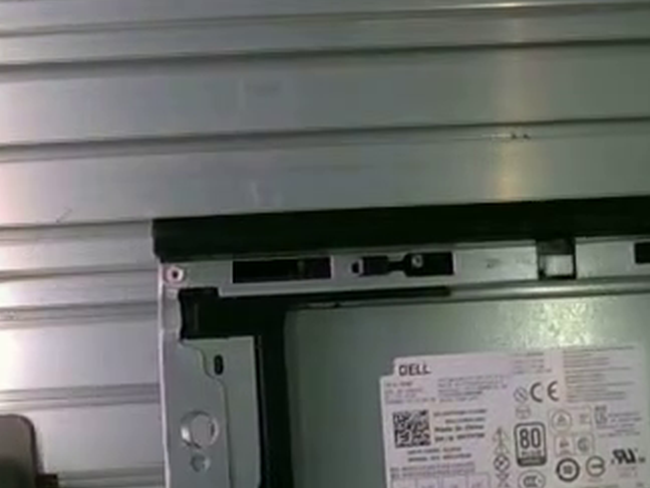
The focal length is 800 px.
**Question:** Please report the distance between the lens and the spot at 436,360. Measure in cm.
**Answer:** 22.9 cm

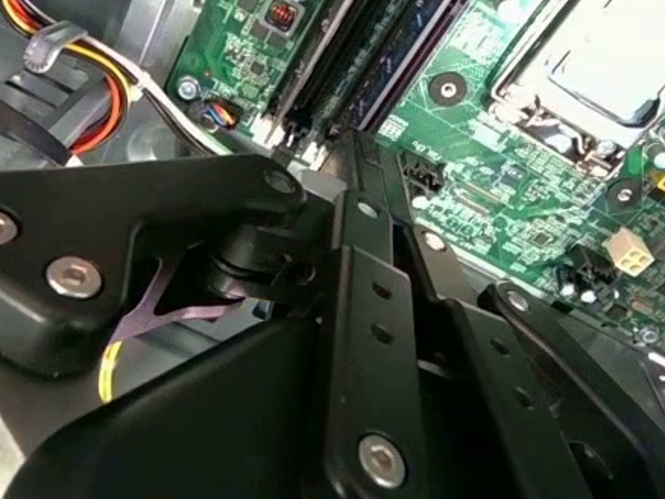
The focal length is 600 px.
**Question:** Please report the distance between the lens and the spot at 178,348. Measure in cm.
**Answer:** 26.8 cm

